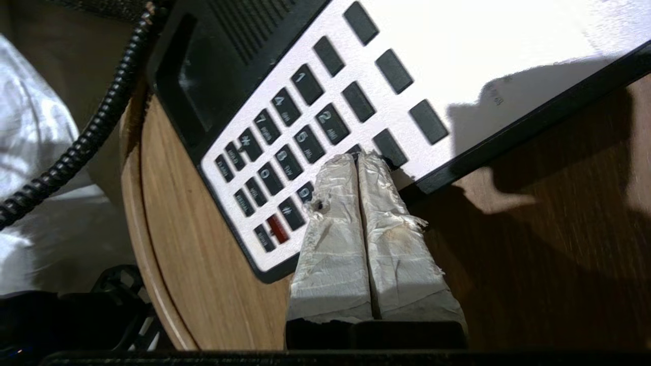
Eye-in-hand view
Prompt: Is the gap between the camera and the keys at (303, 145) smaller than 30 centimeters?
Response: Yep

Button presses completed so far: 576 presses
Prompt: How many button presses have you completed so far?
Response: I have completed 576 presses so far.

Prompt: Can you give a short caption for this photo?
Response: A gripper with worn, tape-wrapped fingers reaches over the keypad of a desk phone on a wooden table.

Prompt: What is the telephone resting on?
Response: The telephone is resting on a wooden table.

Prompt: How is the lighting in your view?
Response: Uneven, with strong shadows.

